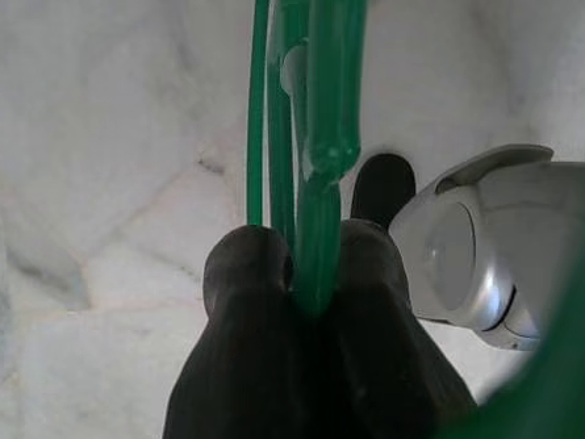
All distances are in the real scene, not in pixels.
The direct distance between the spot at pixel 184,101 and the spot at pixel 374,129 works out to 0.214 metres.
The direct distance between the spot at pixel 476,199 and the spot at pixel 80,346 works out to 0.553 metres.
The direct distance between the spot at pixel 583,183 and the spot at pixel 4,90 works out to 0.589 metres.
